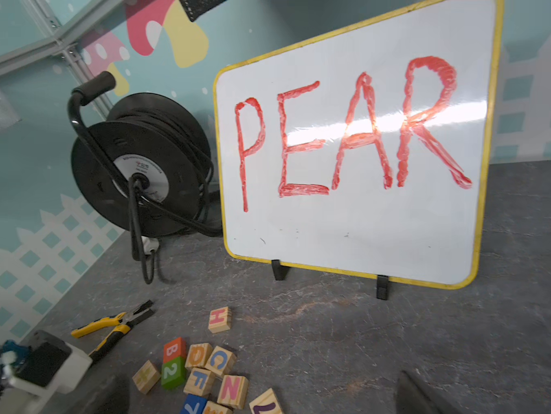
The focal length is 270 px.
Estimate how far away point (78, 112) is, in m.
0.411
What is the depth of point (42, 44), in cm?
64.3
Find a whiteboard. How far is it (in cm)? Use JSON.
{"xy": [362, 225], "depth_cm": 34.9}
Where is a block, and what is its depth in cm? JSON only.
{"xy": [264, 406], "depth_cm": 30.1}
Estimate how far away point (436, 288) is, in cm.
33.4
